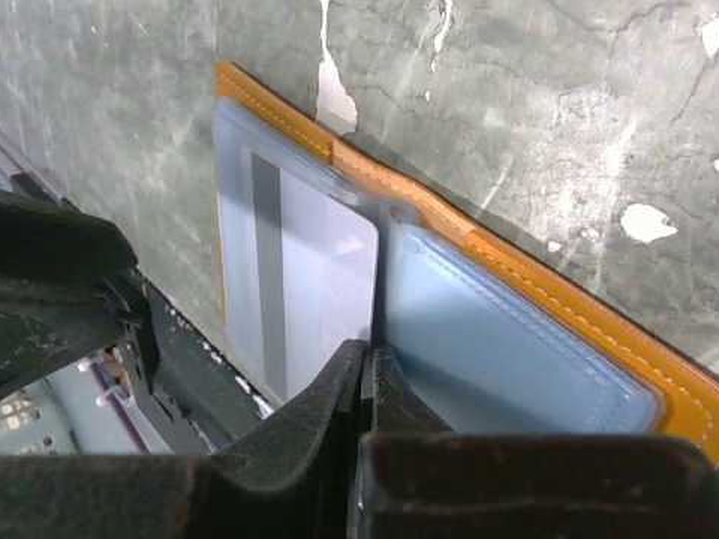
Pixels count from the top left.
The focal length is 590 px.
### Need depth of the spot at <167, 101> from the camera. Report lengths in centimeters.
21.4 centimeters

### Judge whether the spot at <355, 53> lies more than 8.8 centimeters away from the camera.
yes

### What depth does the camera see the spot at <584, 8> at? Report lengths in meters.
0.089 meters

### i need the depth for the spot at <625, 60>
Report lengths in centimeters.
8.7 centimeters

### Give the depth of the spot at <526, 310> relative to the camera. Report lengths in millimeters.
110 millimeters

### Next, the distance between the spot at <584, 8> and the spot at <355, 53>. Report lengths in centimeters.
5.6 centimeters

